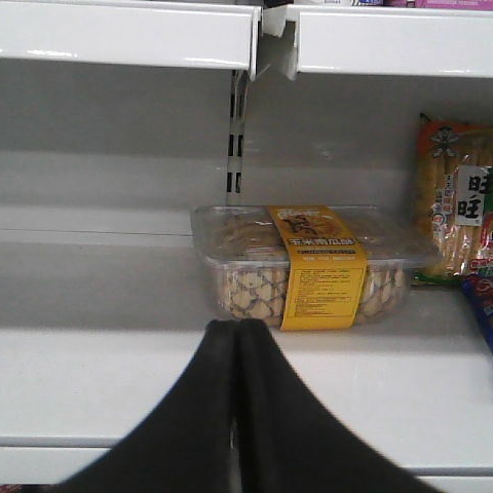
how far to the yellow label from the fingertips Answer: About 0.372 m from the yellow label.
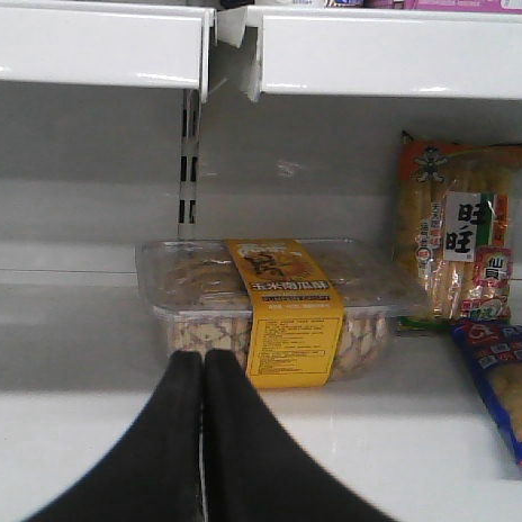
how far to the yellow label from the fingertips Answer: About 0.337 m from the yellow label.
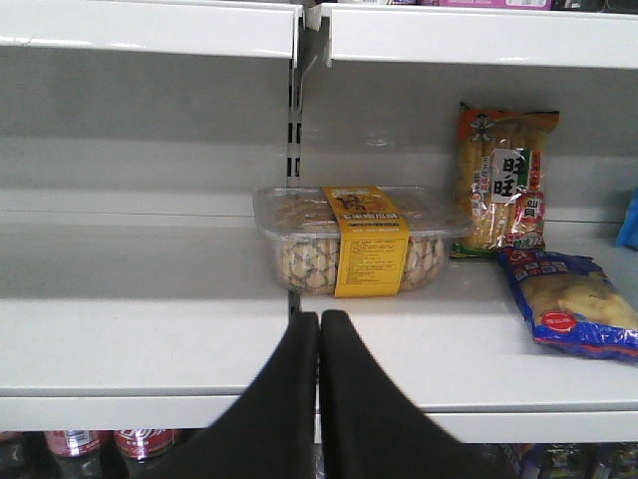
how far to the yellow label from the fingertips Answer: About 0.403 m from the yellow label.
